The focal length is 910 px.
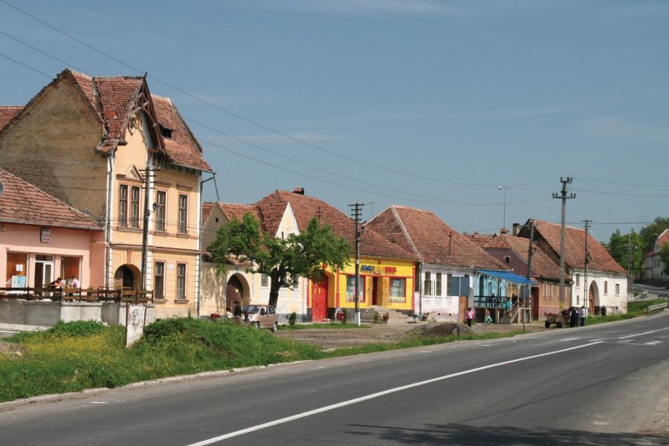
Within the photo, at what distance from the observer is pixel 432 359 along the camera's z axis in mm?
26734

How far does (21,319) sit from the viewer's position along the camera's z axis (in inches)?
1185

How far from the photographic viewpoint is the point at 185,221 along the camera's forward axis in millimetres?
44531

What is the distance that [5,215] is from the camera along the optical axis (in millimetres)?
34531

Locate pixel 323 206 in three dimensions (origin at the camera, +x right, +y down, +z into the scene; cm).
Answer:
(-74, -115, 6281)

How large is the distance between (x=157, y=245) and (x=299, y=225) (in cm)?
1522

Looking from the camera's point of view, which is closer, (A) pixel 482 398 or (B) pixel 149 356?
(A) pixel 482 398

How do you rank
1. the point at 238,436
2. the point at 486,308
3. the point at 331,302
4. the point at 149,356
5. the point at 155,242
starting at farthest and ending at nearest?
the point at 486,308 → the point at 331,302 → the point at 155,242 → the point at 149,356 → the point at 238,436

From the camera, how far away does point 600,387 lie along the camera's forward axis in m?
19.1

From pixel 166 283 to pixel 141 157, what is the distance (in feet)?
19.9

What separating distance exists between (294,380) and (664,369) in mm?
10731

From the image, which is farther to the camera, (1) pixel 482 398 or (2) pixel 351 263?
(2) pixel 351 263

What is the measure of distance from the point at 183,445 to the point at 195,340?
12.4m

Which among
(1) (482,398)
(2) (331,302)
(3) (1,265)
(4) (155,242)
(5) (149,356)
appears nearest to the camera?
(1) (482,398)

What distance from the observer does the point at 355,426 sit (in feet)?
41.7

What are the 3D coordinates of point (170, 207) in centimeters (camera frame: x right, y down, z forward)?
(-778, -72, 4319)

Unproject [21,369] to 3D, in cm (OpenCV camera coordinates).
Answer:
(-586, 273, 1702)

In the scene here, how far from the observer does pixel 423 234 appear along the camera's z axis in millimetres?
69250

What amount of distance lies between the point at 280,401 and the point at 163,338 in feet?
26.1

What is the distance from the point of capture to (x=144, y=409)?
14359 mm

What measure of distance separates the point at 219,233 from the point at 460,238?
31767mm

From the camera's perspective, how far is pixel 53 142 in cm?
4038

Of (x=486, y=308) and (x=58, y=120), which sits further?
(x=486, y=308)
